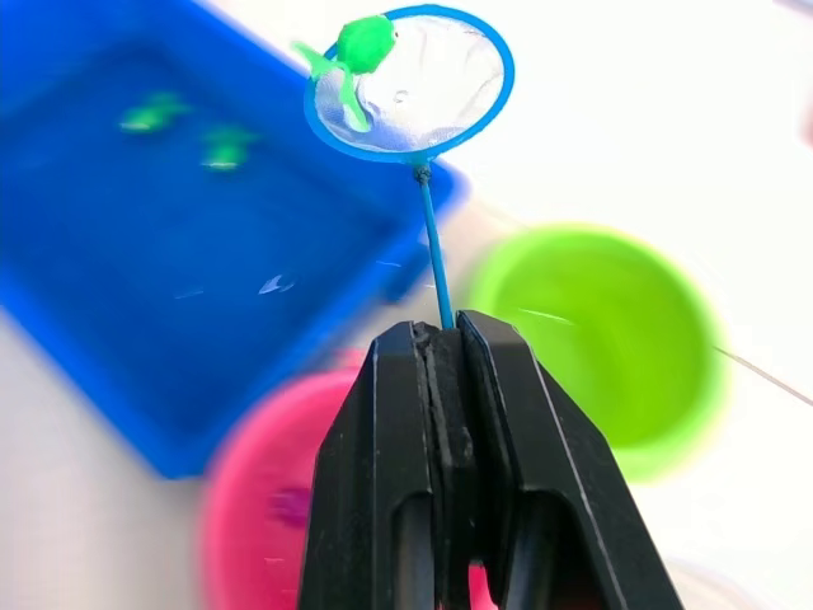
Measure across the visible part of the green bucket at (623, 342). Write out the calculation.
Physical size ≈ 11.7 cm
Opposite edges: (524, 233), (704, 431)
Apparent size = √((704 - 524)² + (431 - 233)²) = 268 px
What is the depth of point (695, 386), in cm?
22.2
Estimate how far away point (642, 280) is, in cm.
24.4
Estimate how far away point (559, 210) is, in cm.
33.8
